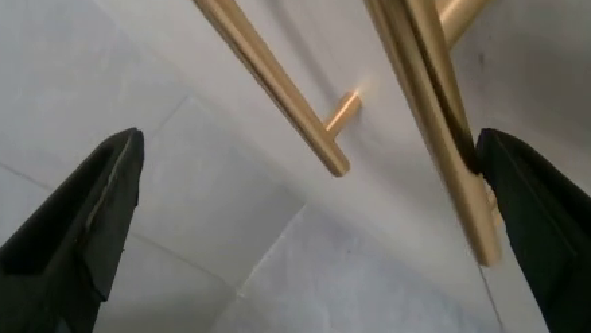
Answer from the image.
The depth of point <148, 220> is 0.620 meters.
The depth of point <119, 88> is 0.510 meters.
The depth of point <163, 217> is 0.632 meters.
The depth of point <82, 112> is 0.497 meters.
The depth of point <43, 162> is 0.495 meters.
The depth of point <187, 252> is 0.692 meters.
